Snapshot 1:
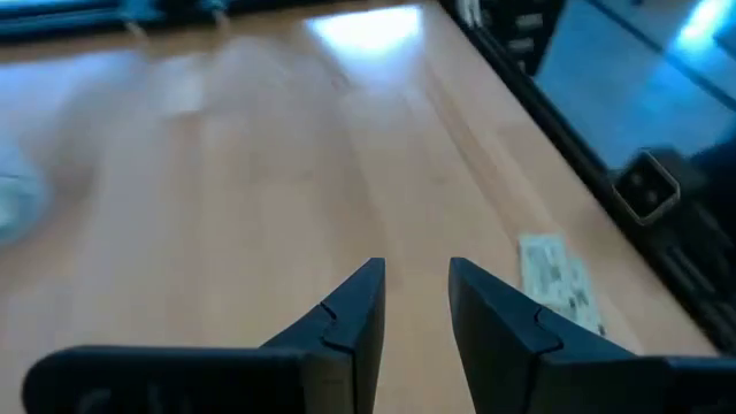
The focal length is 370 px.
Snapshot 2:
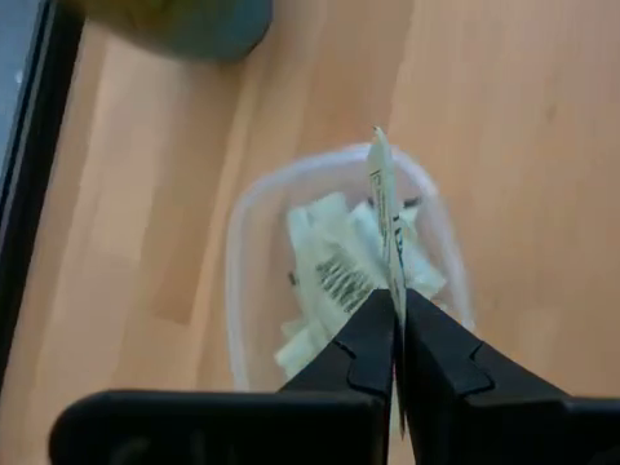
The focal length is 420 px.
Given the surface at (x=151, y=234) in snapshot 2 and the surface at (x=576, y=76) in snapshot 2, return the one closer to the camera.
The surface at (x=576, y=76) in snapshot 2
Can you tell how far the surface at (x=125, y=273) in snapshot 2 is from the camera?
27.1 cm
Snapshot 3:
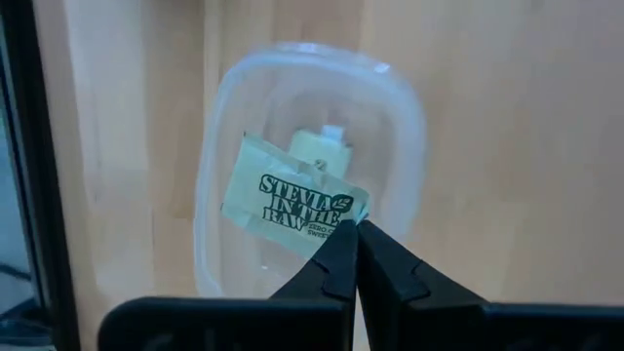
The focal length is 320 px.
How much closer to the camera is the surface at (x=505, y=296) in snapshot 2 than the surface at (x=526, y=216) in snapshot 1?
13.4 cm
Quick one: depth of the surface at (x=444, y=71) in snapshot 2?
20.3 cm
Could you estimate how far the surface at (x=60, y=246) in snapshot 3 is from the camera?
27.4 cm
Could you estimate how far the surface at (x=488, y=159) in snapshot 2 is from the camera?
19.0 cm
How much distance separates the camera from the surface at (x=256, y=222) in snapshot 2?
23.7 cm
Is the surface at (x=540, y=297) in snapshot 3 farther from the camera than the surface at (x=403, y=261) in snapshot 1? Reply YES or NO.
NO
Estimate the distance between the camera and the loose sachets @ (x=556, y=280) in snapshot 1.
27.5 cm
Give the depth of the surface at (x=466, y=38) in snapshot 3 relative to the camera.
14.5 cm
